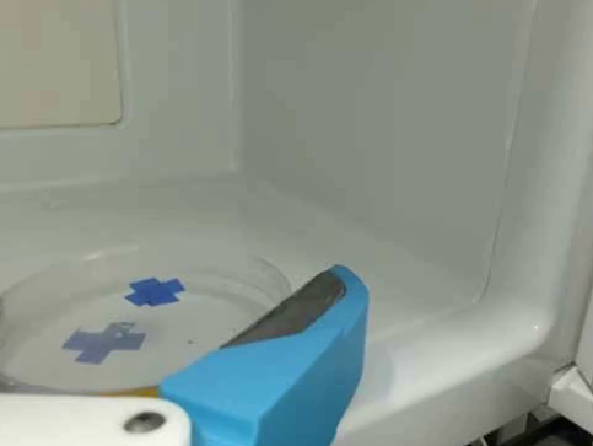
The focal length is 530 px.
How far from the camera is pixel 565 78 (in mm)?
188

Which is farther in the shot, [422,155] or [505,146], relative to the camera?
[422,155]

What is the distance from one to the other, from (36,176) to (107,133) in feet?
0.174

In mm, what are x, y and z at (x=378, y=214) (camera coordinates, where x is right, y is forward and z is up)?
(45, 290, 5)

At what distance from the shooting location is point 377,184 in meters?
0.289

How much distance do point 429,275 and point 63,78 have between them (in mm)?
259

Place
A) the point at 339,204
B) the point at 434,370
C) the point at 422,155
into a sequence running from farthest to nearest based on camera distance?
the point at 339,204, the point at 422,155, the point at 434,370

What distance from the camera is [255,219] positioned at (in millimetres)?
364

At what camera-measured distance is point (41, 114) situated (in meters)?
0.351

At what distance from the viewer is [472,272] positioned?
238mm

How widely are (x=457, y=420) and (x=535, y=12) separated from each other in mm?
156

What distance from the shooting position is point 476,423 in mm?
210

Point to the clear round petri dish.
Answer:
(200, 322)

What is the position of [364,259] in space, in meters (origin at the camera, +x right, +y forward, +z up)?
(0.038, 0.297, -0.021)

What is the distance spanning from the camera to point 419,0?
9.69 inches

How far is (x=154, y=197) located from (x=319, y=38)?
0.513 ft

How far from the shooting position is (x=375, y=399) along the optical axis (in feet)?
0.618

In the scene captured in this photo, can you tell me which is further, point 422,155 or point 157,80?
point 157,80
